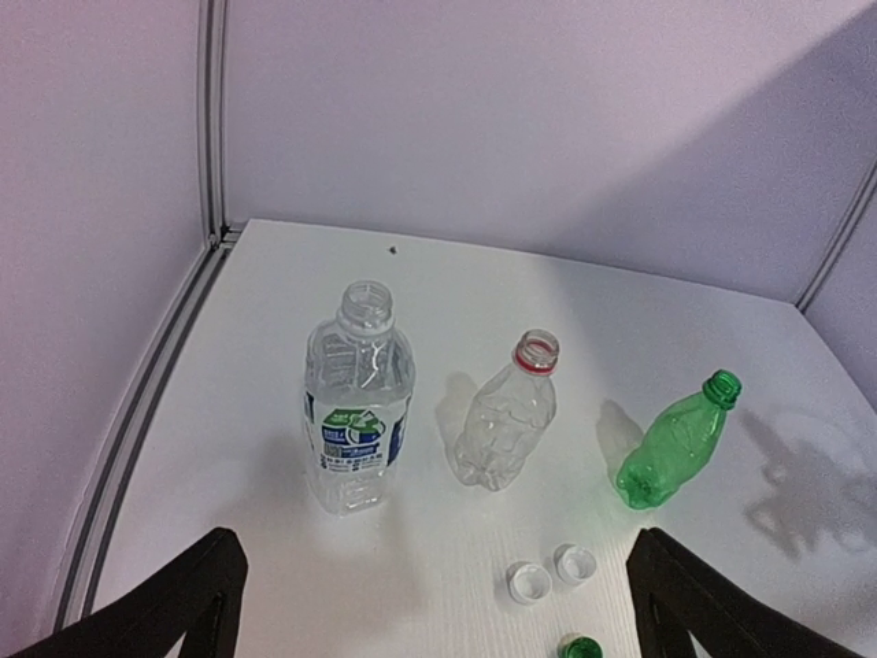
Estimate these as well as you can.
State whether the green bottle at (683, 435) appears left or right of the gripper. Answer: right
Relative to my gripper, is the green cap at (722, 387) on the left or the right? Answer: right
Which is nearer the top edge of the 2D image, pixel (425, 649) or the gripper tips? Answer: the gripper tips
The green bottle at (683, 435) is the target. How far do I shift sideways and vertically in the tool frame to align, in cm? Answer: right 19.8 cm; down 13.5 cm
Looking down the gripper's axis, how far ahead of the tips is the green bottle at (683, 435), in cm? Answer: 20.3 cm
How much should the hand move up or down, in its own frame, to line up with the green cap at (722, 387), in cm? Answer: down 8.9 cm
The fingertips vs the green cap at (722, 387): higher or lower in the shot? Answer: lower
